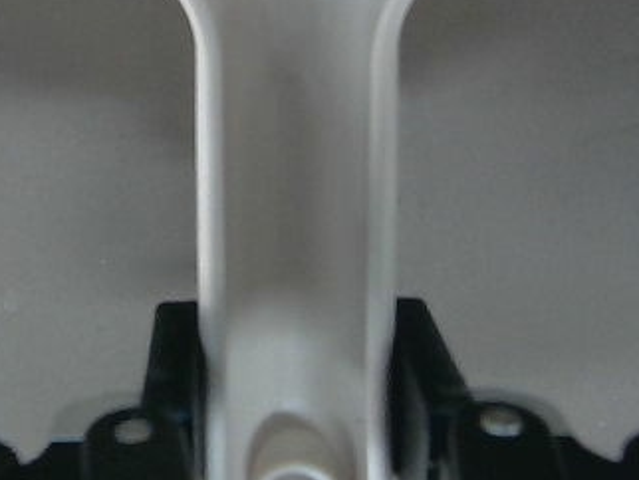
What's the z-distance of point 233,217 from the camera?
Approx. 155 millimetres
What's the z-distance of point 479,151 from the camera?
Approx. 234 millimetres
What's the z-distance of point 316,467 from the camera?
Approx. 160 millimetres
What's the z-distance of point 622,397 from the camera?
Approx. 269 millimetres
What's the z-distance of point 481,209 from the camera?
Approx. 241 millimetres
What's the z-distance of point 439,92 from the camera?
Approx. 227 millimetres
